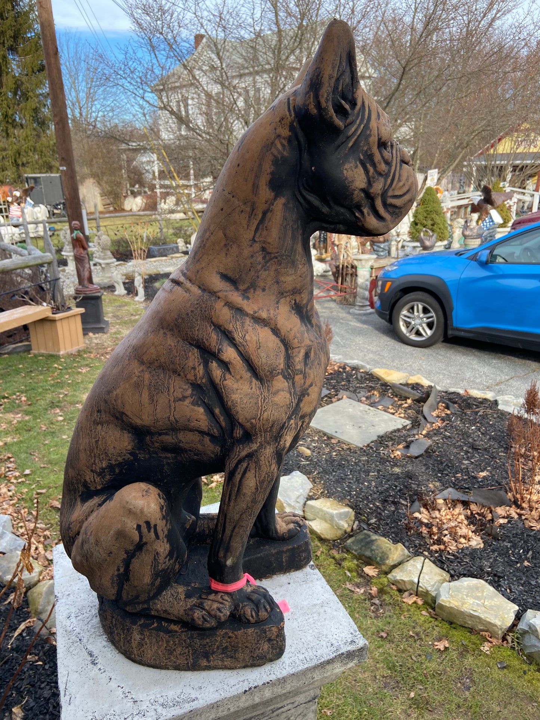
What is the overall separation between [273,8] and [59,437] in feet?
23.9

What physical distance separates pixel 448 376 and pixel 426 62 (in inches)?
213

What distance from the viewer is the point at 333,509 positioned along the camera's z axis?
3617mm

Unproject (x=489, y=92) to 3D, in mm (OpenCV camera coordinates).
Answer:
(4801, -5846, 11164)

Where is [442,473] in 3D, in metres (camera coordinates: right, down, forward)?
(1.39, 0.91, 4.10)

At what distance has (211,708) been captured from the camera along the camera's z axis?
165 centimetres

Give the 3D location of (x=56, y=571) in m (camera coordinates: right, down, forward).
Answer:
(-0.94, 0.94, 2.26)

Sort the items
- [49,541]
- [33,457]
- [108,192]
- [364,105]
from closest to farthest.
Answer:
[364,105], [49,541], [33,457], [108,192]

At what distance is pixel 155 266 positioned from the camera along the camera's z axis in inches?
580

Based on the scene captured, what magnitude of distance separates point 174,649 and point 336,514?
1980 millimetres

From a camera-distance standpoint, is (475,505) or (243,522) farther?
(475,505)

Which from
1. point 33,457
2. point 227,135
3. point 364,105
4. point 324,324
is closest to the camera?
point 364,105

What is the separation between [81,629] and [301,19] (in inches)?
338

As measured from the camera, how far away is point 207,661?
175cm

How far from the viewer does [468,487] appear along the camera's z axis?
3.87 meters

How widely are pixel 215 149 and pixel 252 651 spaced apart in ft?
30.6

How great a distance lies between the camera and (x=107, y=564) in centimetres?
160

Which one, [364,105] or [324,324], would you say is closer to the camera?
[364,105]

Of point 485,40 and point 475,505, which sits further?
point 485,40

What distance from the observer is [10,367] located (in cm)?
684

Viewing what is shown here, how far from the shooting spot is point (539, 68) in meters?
10.0

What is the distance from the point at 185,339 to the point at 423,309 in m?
6.40

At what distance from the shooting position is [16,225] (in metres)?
17.2
